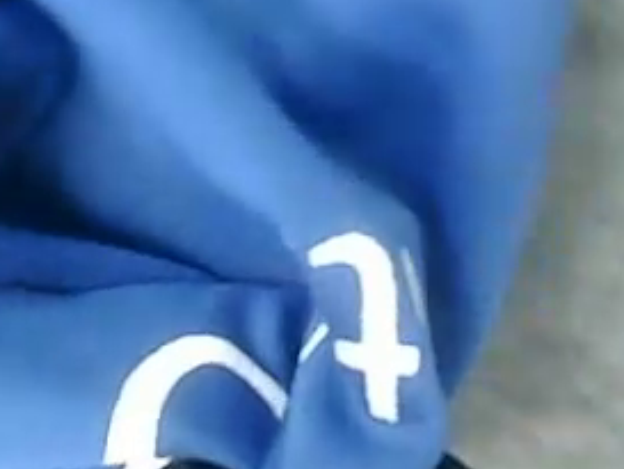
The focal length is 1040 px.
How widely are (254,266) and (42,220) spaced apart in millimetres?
28

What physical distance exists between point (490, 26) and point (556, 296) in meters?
0.050

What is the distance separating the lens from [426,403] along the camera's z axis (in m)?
0.110

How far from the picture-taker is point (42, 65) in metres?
0.125

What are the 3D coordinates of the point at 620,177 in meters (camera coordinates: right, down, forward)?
(0.042, -0.008, 0.140)

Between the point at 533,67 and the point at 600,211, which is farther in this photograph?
the point at 600,211

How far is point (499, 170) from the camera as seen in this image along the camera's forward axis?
126 mm

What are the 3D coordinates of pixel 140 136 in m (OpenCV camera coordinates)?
(-0.021, -0.012, 0.129)

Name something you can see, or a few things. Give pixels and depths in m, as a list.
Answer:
- blue shirt [120,78]: 0.124 m

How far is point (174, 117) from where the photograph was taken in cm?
12.3

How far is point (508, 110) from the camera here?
0.122m

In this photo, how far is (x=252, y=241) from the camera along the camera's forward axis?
0.134 meters

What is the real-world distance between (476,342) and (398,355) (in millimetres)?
33

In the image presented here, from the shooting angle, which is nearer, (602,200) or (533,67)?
(533,67)

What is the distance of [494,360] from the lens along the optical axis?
0.528ft

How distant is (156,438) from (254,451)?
0.043 feet

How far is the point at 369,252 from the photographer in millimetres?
108
